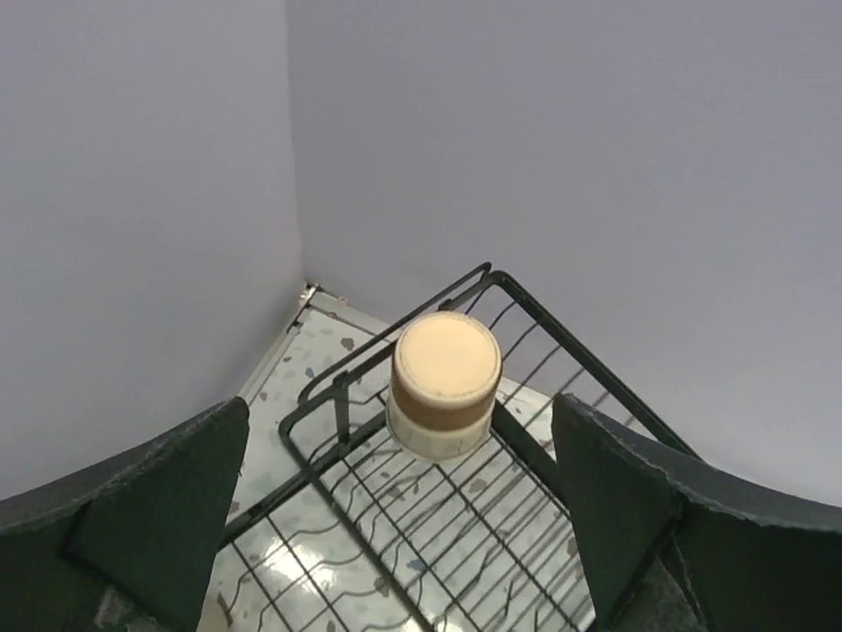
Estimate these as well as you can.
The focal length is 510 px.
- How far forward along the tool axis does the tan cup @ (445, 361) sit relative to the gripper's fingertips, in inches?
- 4.1 inches or so.
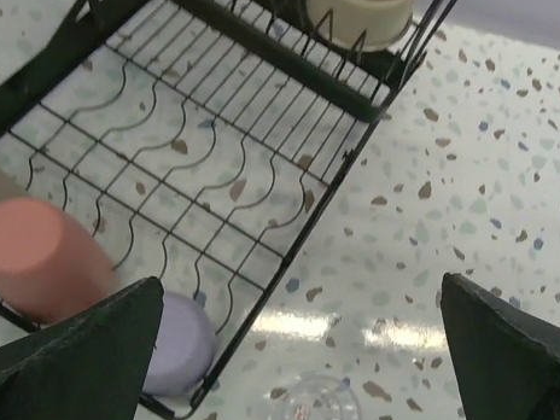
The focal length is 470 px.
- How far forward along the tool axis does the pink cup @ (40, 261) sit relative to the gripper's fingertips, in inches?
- 3.5 inches or so.
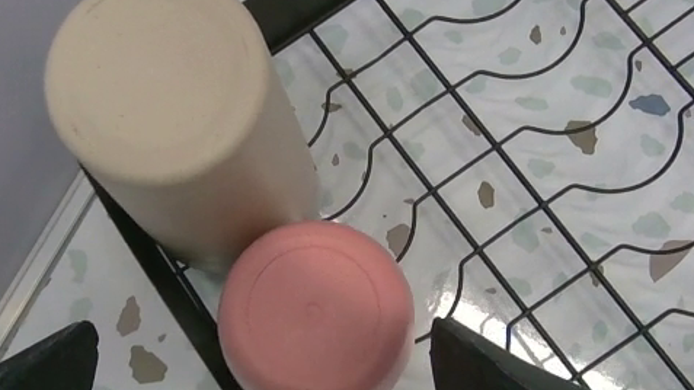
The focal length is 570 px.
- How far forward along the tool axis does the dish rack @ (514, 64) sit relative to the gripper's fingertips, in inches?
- 7.2 inches or so.
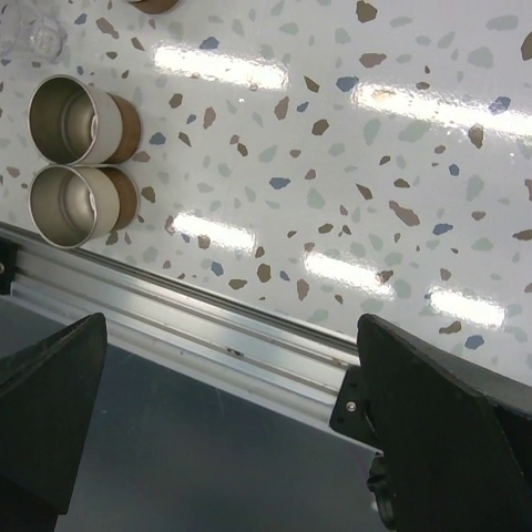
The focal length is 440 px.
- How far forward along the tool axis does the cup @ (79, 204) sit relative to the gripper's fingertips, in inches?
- 10.5 inches or so.
